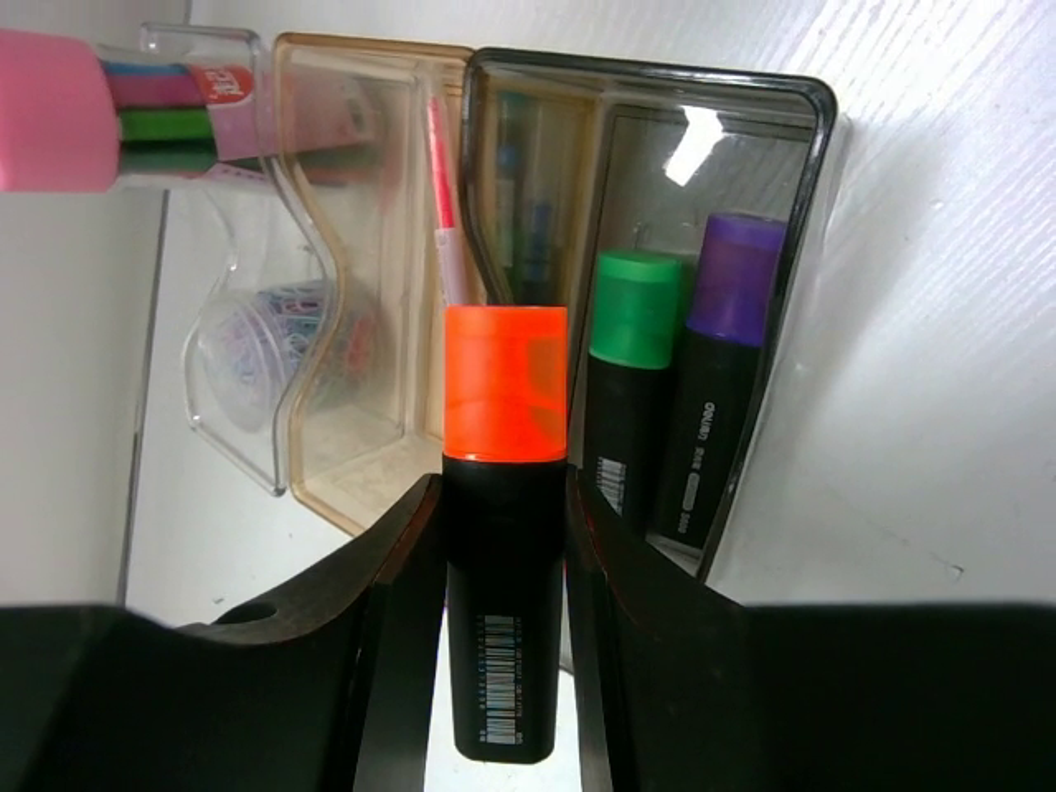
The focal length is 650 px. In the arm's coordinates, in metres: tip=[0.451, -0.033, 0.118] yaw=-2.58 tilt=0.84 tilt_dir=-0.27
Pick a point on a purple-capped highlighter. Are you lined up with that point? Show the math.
Purple-capped highlighter: at (713, 372)
Where the gripper would land if lowered straight down: (650, 409)
Offset right in the image ≈ 0.018 m
Offset up in the image ≈ 0.014 m
Image right, in the arm's axes = (cos(yaw), sin(yaw)) = (cos(-2.58), sin(-2.58)) = (-0.846, -0.533)
Image up, in the arm's axes = (-sin(yaw), cos(yaw)) = (0.533, -0.846)
Move = offset right × image right + offset up × image up = 0.018 × (-0.846, -0.533) + 0.014 × (0.533, -0.846) = (-0.008, -0.021) m
Target = tip + move = (0.451, -0.033) + (-0.008, -0.021) = (0.443, -0.054) m
Distance to move = √((-0.008)² + (-0.021)²) = 0.022 m
Lined up (within 0.02 m)? 0.022 ≥ 0.02, so no
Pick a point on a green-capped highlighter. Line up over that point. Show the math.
Green-capped highlighter: at (627, 380)
Where the gripper would land if lowered straight down: (650, 409)
Offset right in the image ≈ -0.008 m
Offset up in the image ≈ 0.008 m
Image right, in the arm's axes = (cos(yaw), sin(yaw)) = (cos(-2.58), sin(-2.58)) = (-0.846, -0.533)
Image up, in the arm's axes = (-sin(yaw), cos(yaw)) = (0.533, -0.846)
Move = offset right × image right + offset up × image up = -0.008 × (-0.846, -0.533) + 0.008 × (0.533, -0.846) = (0.011, -0.003) m
Target = tip + move = (0.451, -0.033) + (0.011, -0.003) = (0.462, -0.036) m
Distance to move = √(0.011² + (-0.003)²) = 0.011 m
Lined up before moving (within 0.02 m)? 0.011 < 0.02, so yes
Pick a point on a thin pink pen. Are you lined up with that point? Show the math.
Thin pink pen: at (441, 198)
Where the gripper would land if lowered straight down: (650, 409)
Offset right in the image ≈ -0.089 m
Offset up in the image ≈ 0.065 m
Image right, in the arm's axes = (cos(yaw), sin(yaw)) = (cos(-2.58), sin(-2.58)) = (-0.846, -0.533)
Image up, in the arm's axes = (-sin(yaw), cos(yaw)) = (0.533, -0.846)
Move = offset right × image right + offset up × image up = -0.089 × (-0.846, -0.533) + 0.065 × (0.533, -0.846) = (0.110, -0.008) m
Target = tip + move = (0.451, -0.033) + (0.110, -0.008) = (0.561, -0.041) m
Distance to move = √(0.110² + (-0.008)²) = 0.110 m
Lined up (within 0.02 m)? 0.110 ≥ 0.02, so no
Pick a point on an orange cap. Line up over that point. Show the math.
Orange cap: at (505, 388)
Where the gripper would land if lowered straight down: (650, 409)
Offset right in the image ≈ 0.008 m, ignoring height (the point only appears left of the landing spot because of the viewpoint)
Offset up in the image ≈ 0.026 m
Image right, in the arm's axes = (cos(yaw), sin(yaw)) = (cos(-2.58), sin(-2.58)) = (-0.846, -0.533)
Image up, in the arm's axes = (-sin(yaw), cos(yaw)) = (0.533, -0.846)
Move = offset right × image right + offset up × image up = 0.008 × (-0.846, -0.533) + 0.026 × (0.533, -0.846) = (0.007, -0.026) m
Target = tip + move = (0.451, -0.033) + (0.007, -0.026) = (0.458, -0.059) m
Distance to move = √(0.007² + (-0.026)²) = 0.027 m
Lined up before moving (within 0.02 m)? 0.027 ≥ 0.02, so no
